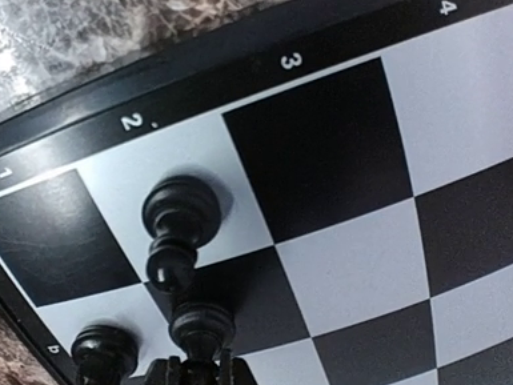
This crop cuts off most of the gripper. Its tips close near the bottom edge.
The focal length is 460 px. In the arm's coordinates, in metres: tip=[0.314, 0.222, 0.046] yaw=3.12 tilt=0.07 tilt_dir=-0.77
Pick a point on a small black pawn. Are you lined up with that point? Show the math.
Small black pawn: pixel (180, 211)
Where the gripper would land: (201, 331)
Error right in the image: about -0.004 m
Error up in the image: about 0.040 m
Image right, in the arm's axes = (cos(yaw), sin(yaw)) = (cos(3.12), sin(3.12)) = (-1.000, 0.022)
Image up, in the arm's axes = (-sin(yaw), cos(yaw)) = (-0.022, -1.000)
Move = error right * image right + error up * image up = -0.004 * (-1.000, 0.022) + 0.040 * (-0.022, -1.000) = (0.003, -0.040) m
Goal = tip + move = (0.314, 0.222) + (0.003, -0.040) = (0.317, 0.182) m
Distance to move = sqrt(0.003^2 + (-0.040)^2) = 0.040 m
Lined up (within 0.02 m)? 0.040 >= 0.02, so no
